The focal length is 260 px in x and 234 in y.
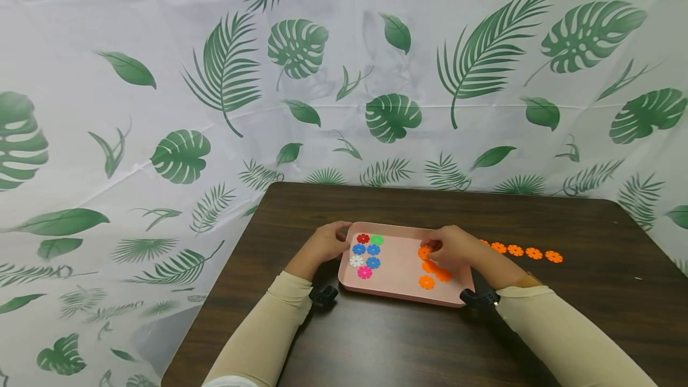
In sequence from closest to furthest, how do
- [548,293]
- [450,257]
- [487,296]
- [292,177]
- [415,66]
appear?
1. [548,293]
2. [487,296]
3. [450,257]
4. [415,66]
5. [292,177]

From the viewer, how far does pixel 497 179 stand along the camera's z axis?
774mm

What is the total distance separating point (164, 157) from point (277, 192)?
33.7cm

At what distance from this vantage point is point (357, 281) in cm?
56.8

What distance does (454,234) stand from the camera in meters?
0.540

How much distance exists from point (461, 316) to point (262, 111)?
2.327 feet

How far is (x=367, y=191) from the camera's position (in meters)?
0.840

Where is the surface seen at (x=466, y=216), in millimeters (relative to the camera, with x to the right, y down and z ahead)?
(347, 68, 709)

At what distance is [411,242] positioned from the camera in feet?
2.135

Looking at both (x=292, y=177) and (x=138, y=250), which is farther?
(x=292, y=177)

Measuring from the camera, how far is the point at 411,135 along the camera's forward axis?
0.711 metres

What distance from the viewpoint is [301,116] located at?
72.2 cm

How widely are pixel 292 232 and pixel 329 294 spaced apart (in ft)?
0.738

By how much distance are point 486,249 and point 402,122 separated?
39.9 centimetres

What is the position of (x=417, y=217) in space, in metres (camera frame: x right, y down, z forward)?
(0.215, 0.071, 0.719)

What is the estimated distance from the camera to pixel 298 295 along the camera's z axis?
460 mm

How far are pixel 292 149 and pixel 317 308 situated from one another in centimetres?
49.2

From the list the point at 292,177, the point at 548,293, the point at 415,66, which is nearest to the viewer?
the point at 548,293

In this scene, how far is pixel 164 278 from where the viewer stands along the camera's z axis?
0.765 metres

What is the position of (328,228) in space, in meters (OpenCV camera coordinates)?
(-0.027, 0.083, 0.564)

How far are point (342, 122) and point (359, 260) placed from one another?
16.31 inches

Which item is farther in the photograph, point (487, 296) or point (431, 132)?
point (431, 132)

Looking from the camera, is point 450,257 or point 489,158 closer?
point 450,257
